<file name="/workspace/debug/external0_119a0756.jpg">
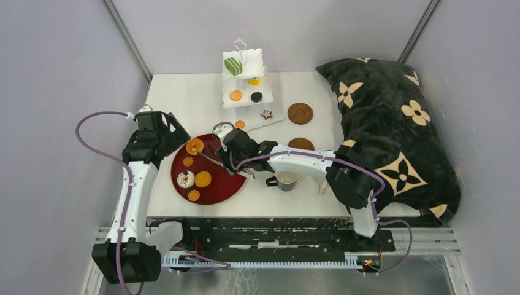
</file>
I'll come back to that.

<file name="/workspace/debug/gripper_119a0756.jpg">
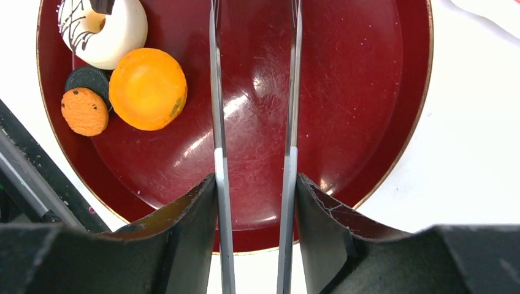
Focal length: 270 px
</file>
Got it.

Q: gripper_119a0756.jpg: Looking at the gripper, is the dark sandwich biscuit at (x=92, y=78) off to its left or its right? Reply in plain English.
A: I'm going with left.
